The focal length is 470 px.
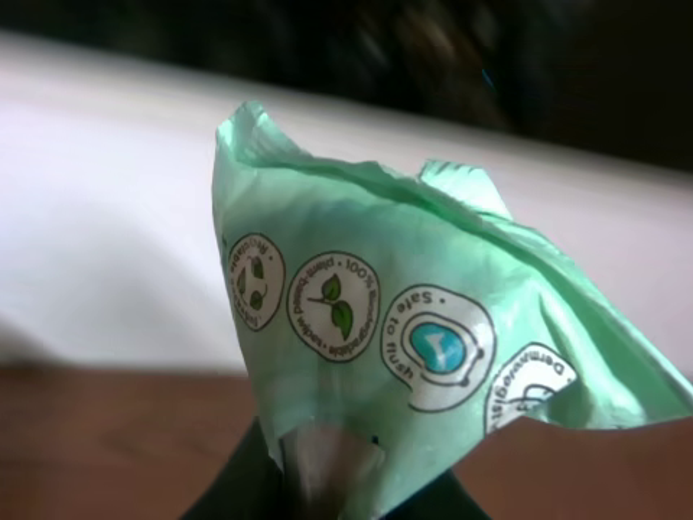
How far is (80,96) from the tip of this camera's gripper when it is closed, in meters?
0.399

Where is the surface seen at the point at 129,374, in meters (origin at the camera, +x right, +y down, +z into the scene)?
(-0.286, 0.151, 0.600)

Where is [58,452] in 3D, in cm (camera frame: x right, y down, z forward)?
(-32.2, 21.6, 50.4)

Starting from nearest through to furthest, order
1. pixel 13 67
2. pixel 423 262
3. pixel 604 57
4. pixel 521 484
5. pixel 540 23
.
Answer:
pixel 423 262 → pixel 13 67 → pixel 540 23 → pixel 604 57 → pixel 521 484

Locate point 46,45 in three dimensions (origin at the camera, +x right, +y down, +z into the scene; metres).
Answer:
(-0.257, -0.184, 0.385)

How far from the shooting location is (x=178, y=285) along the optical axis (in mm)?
532

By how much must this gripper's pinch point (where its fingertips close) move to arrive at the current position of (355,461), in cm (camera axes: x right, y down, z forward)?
(0.7, -0.7, -3.2)

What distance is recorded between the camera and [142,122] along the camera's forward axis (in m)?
0.404

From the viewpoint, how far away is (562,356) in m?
0.071

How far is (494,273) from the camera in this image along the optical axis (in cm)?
6.9

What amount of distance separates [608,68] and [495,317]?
1.957ft

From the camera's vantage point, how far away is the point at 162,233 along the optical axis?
0.482 metres

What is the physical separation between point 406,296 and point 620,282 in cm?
73.5

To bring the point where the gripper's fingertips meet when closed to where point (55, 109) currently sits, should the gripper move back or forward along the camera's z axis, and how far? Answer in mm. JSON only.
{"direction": "forward", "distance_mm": 287}

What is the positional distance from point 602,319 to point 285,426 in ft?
0.165

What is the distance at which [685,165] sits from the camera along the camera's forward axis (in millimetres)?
650

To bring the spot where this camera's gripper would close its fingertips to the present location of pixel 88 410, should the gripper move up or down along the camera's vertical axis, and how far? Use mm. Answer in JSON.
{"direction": "down", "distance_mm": 149}

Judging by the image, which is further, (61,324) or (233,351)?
(233,351)

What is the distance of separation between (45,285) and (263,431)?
53.0 centimetres

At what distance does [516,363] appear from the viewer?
0.221 feet

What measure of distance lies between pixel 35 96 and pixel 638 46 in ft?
2.029

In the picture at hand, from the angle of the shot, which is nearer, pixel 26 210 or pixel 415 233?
pixel 415 233

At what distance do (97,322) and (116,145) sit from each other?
0.797ft

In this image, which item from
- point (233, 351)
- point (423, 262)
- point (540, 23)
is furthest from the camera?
point (233, 351)

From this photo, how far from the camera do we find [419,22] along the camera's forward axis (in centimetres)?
47.6

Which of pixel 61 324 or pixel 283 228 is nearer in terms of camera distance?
pixel 283 228

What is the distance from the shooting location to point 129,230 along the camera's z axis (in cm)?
47.1
